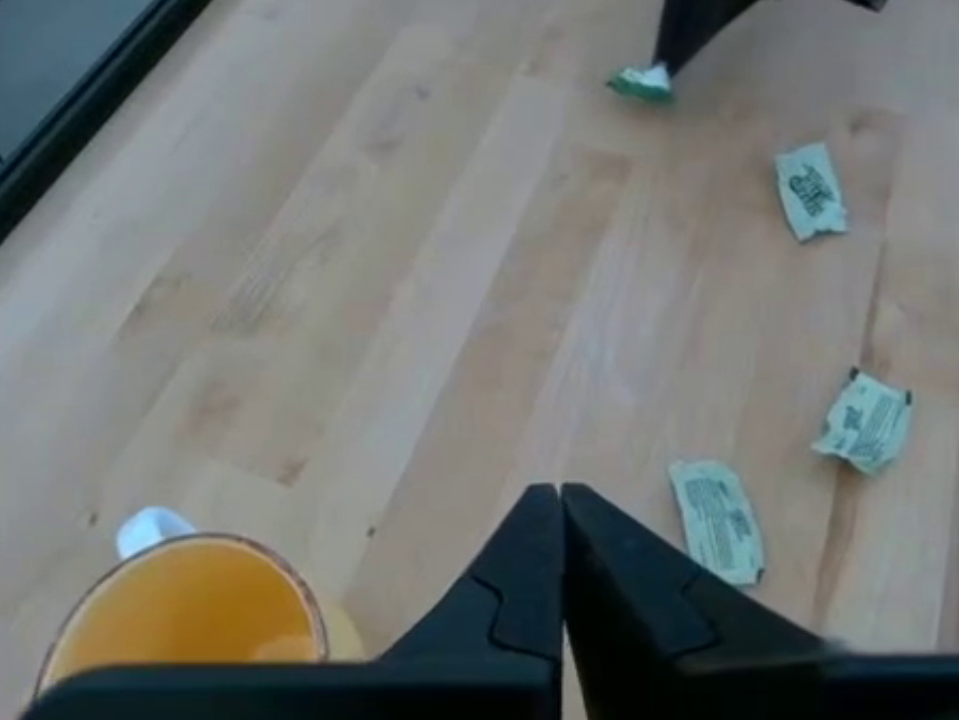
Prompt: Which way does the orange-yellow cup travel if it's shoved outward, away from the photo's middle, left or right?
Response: left

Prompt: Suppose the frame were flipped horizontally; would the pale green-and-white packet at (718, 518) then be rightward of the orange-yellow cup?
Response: no

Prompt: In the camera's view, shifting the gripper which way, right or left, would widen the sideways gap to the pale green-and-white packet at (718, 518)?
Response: left

